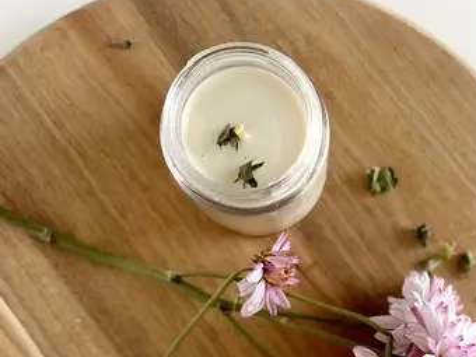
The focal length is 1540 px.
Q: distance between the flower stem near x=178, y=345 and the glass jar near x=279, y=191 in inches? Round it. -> 4
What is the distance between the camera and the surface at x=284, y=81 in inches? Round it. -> 26
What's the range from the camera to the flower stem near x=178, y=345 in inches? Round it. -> 28
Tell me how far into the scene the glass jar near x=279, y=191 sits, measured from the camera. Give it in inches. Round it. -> 26
